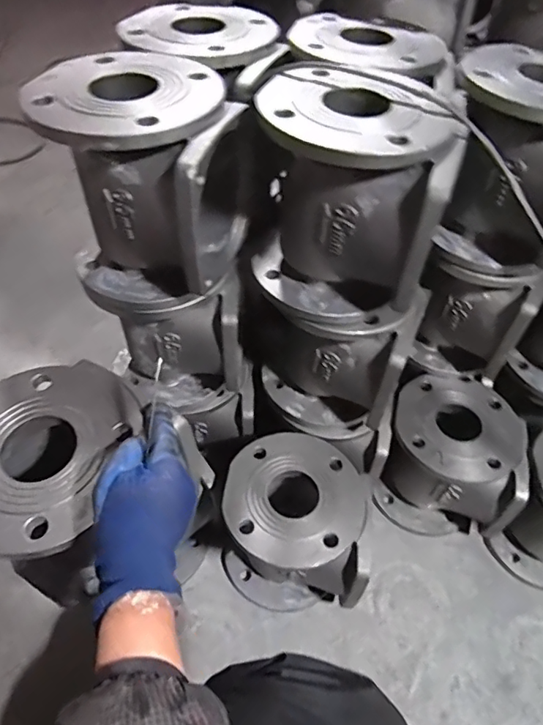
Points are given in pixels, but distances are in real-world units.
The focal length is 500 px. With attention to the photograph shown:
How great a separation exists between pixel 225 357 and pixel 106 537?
0.311m

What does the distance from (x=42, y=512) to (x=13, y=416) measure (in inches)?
3.86

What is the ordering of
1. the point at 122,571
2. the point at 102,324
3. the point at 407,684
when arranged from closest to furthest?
the point at 122,571
the point at 407,684
the point at 102,324

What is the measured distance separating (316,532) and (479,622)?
1.120ft

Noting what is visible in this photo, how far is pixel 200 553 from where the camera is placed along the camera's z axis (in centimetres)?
77.1

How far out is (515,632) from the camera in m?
0.746

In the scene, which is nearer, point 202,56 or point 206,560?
point 202,56

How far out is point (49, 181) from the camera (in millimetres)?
1511

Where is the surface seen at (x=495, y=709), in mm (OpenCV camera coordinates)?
(301, 467, 676)

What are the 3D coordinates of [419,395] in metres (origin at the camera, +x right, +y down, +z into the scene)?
(0.221, 0.049, 0.751)

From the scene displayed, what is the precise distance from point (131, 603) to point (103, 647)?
2.8 centimetres

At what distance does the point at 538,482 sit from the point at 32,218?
1.294 m

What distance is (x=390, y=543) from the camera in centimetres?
81.0

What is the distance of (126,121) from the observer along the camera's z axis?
41.9 cm

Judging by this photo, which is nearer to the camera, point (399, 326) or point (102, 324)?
point (399, 326)

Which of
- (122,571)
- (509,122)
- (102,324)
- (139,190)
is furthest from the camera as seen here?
(102,324)

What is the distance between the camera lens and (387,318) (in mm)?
557

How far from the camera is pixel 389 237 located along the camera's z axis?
46.1 centimetres

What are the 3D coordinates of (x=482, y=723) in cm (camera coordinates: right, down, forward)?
(27.9, 47.7, 66.4)

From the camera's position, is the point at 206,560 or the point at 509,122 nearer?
the point at 509,122

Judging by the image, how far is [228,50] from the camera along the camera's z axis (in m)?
0.533

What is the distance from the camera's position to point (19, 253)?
4.104 feet

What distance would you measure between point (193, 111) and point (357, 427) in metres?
0.453
